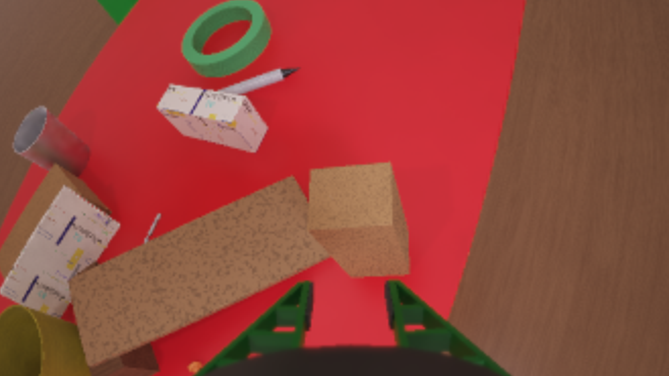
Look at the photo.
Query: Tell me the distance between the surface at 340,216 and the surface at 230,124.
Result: 17 cm
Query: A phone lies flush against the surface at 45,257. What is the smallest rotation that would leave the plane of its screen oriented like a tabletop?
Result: 68 degrees
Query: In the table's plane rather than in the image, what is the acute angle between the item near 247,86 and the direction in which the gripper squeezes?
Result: 11 degrees
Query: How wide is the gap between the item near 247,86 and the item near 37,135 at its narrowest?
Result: 17 cm
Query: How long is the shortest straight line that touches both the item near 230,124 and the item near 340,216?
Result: 12 cm
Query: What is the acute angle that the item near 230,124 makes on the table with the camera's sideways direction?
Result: 22 degrees
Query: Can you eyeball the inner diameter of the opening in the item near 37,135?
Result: 6 cm
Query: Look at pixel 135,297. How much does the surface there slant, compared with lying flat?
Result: 15 degrees
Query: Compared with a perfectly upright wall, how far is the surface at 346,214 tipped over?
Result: 89 degrees
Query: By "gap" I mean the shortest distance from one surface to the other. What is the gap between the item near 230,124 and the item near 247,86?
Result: 1 cm
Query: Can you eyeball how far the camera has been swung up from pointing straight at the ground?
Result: 29 degrees
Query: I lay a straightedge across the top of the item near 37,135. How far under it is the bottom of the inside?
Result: 8 cm
